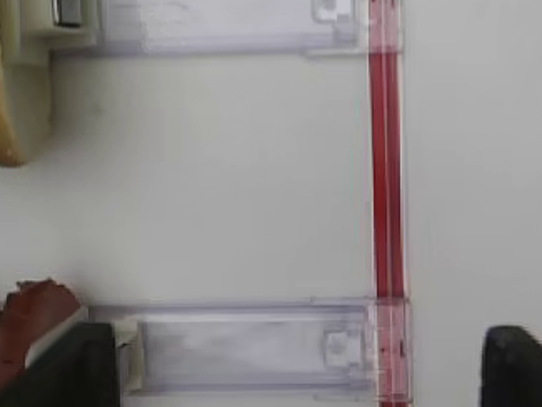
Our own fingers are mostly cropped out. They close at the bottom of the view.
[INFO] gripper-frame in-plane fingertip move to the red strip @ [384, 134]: Right 3.1cm, down 2.5cm
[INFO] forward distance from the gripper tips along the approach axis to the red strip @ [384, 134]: 18.0cm
